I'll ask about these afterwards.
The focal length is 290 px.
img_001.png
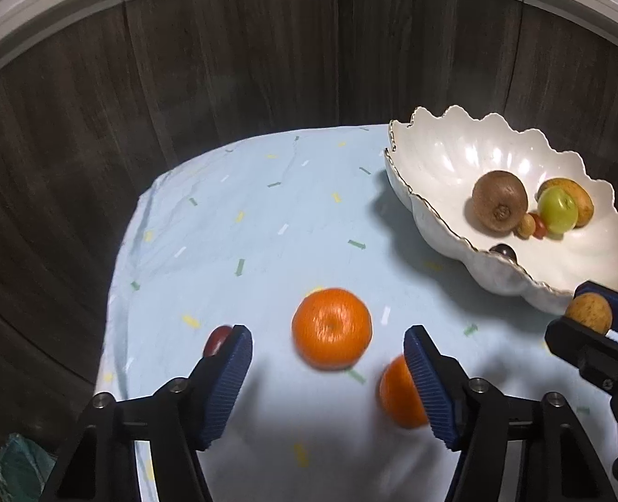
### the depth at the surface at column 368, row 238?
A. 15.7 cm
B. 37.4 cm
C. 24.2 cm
C

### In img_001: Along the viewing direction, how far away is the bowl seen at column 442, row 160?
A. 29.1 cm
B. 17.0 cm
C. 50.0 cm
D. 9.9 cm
A

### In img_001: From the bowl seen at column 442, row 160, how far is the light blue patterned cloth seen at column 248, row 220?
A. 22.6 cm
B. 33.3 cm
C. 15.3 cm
A

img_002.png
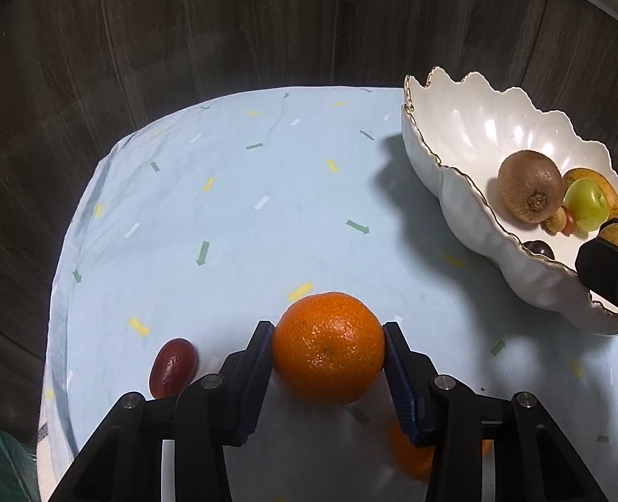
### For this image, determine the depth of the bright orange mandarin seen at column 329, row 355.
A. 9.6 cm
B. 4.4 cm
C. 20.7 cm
A

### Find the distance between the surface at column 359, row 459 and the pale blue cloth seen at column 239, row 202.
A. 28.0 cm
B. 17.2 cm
B

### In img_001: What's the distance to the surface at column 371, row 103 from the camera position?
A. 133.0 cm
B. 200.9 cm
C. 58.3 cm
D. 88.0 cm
C

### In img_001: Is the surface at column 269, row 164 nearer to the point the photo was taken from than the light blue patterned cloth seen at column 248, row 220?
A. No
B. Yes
A

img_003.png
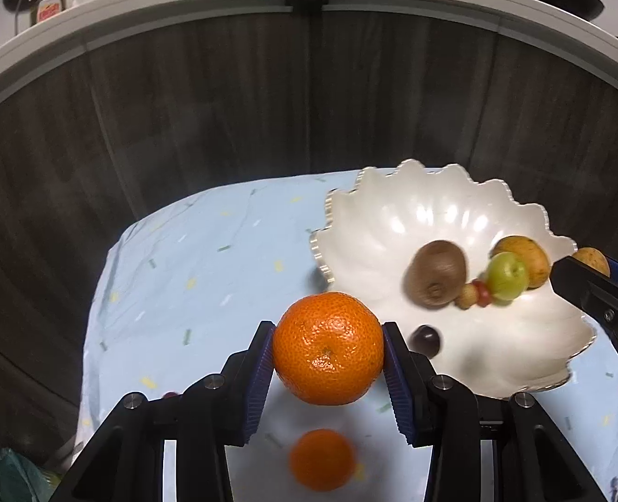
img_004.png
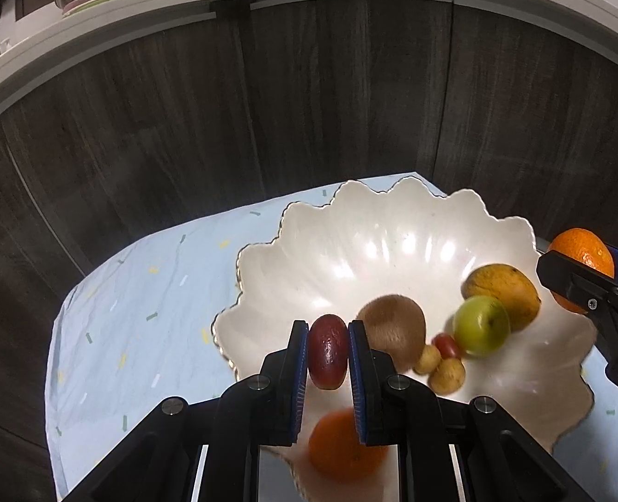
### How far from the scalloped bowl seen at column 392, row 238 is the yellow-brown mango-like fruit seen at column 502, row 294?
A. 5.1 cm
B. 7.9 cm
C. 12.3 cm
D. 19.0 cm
C

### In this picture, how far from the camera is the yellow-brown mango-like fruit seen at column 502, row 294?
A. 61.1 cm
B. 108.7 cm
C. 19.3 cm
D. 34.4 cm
C

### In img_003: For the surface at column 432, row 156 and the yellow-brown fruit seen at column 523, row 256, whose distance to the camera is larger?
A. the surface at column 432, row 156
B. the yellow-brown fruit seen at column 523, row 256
A

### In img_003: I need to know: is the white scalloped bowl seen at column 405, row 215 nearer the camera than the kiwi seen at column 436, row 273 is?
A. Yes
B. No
B

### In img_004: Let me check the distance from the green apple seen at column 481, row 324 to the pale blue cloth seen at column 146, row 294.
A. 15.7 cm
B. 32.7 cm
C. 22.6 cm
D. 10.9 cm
B

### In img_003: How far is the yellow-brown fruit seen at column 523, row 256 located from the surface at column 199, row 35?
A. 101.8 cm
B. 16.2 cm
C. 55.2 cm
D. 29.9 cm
C

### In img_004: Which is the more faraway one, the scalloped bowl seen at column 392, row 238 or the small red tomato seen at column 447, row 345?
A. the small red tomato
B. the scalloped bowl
B

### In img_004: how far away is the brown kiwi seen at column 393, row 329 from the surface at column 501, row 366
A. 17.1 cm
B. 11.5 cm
B

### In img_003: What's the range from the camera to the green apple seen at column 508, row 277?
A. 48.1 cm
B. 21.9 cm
B

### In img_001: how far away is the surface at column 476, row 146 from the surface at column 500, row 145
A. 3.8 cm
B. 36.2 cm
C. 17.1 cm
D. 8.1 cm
A

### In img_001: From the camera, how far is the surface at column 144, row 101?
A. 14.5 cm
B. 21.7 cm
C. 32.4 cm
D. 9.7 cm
C

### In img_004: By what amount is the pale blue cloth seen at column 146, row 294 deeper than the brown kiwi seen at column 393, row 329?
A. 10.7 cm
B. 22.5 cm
A

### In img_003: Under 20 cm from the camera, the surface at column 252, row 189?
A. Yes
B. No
B

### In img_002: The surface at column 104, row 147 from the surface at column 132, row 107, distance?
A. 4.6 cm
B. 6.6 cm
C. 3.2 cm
B

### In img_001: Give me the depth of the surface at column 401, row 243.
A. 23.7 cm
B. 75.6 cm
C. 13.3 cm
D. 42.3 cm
A

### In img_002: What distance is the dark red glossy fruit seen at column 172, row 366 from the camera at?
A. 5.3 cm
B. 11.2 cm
B

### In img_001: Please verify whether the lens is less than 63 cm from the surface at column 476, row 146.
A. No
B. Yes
B

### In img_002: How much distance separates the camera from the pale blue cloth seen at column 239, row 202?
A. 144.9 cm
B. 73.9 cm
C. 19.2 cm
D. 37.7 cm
C

